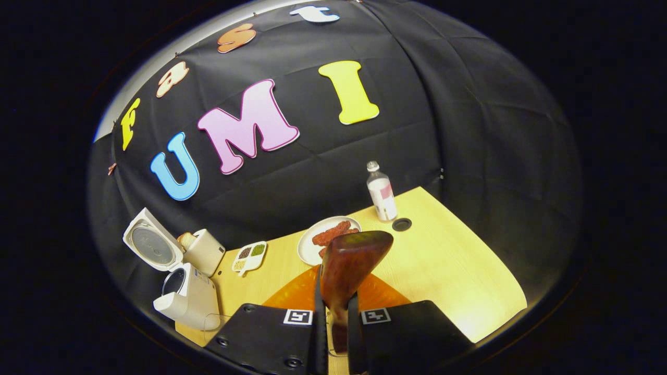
The white appliance at x=205, y=252 from the point at x=352, y=258, distance? Give it in millimetres. Tell me briefly. Answer: Roughly 760 mm.
Could you estimate how far the white appliance at x=205, y=252 is from the camera? Give it in millimetres. Tell me briefly. Answer: Approximately 507 mm.
Depth check: is the surface at x=224, y=171 in front of the surface at x=331, y=283 from the camera's point of view? Write 1 for yes and 0 for no. Answer: 0
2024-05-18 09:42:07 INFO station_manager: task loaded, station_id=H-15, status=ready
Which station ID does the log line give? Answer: H-15
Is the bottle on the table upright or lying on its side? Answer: Upright
Tell me how far into the scene the point at x=352, y=258 sits, measured from the camera. Give it in millimetres. Tell me briefly. Answer: Roughly 68 mm from the viewpoint.
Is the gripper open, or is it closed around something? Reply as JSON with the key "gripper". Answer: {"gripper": "closed around something"}
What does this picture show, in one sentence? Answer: A fisheye view from a gripper shows a wooden table with a plate of reddish food, a bottle, a small sectioned dish and white appliances, in front of a black curtain with colourful letters.
